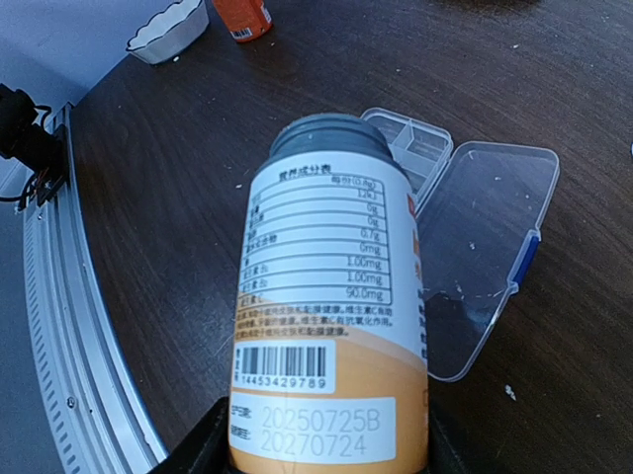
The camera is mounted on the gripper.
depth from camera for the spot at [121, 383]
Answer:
20.4 cm.
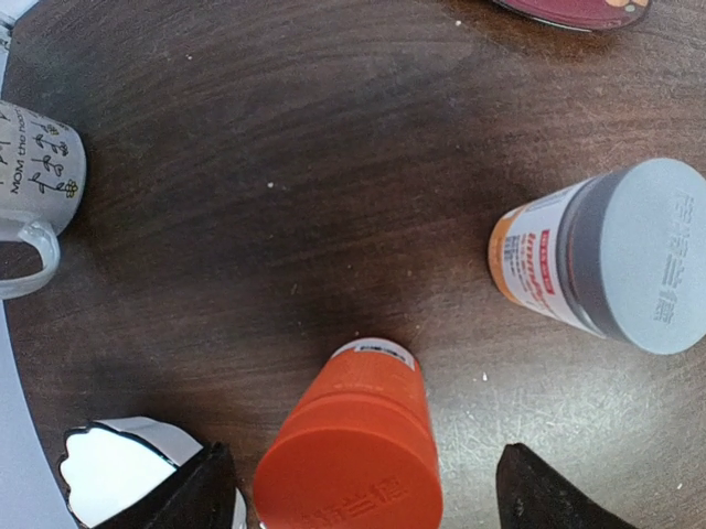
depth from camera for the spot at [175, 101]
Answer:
19.5 cm.
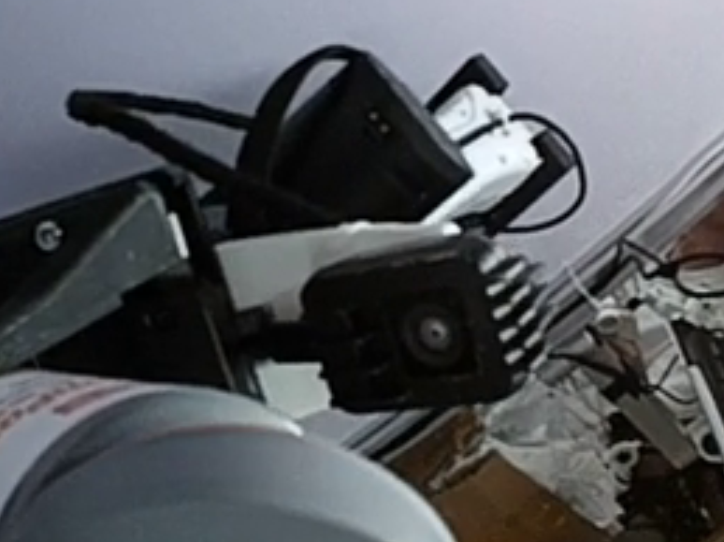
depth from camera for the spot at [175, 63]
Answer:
69.8 cm.
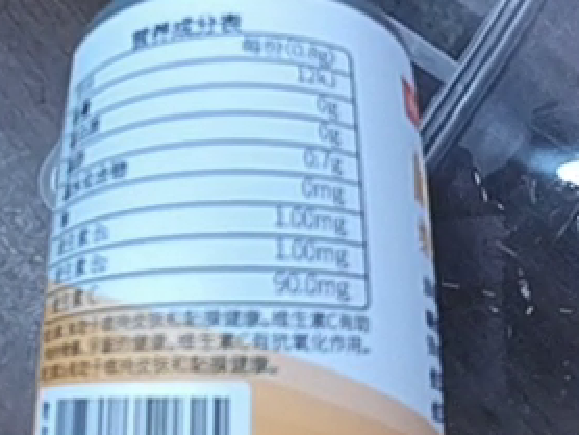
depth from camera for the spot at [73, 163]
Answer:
8.3 cm.
